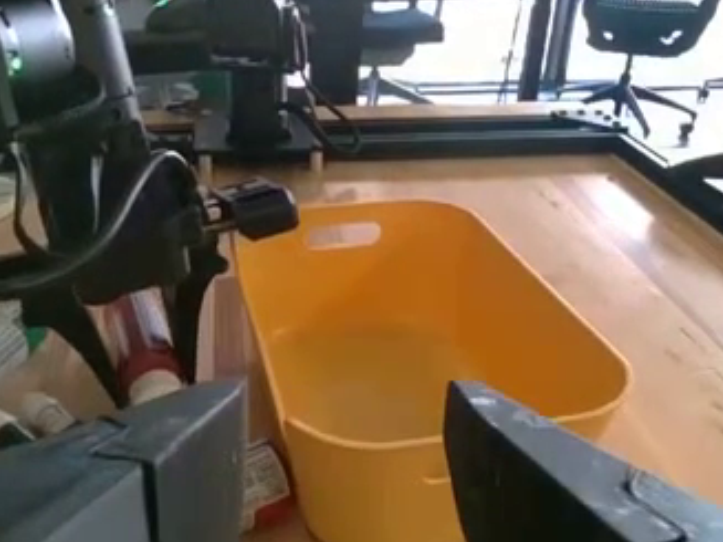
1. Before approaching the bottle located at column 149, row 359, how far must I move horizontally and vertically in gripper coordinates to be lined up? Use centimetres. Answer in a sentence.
Aligning the claw with the bottle located at column 149, row 359 in the gripper's frame takes 8.0 centimetres left and 10.3 centimetres down.
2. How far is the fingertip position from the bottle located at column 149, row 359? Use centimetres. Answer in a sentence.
The distance from the fingertips to the bottle located at column 149, row 359 is 25.6 centimetres.
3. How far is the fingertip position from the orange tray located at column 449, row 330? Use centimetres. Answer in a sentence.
The distance from the fingertips to the orange tray located at column 449, row 330 is 34.5 centimetres.
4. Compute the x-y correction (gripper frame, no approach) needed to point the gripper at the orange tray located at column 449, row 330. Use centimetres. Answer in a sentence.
Aligning the claw with the orange tray located at column 449, row 330 in the gripper's frame takes 8.7 centimetres right and 12.7 centimetres down.
